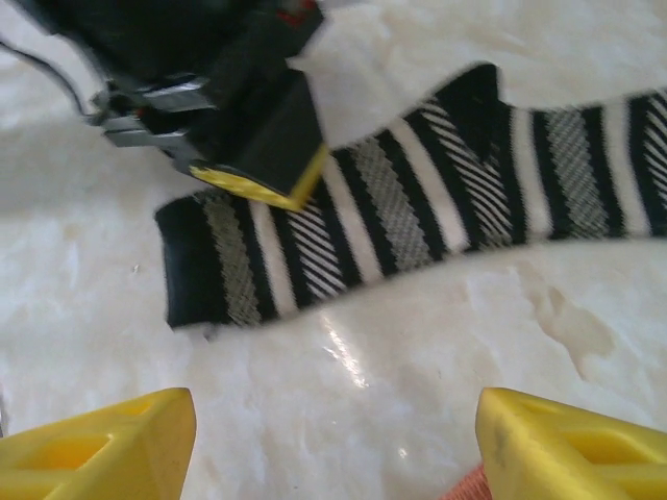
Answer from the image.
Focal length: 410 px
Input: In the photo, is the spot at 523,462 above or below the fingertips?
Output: below
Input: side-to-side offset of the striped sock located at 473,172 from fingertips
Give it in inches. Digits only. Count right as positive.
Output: +3.0
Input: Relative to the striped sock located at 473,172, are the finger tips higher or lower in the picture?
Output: lower
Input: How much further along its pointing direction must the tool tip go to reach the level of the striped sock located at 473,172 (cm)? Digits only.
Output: 15.1
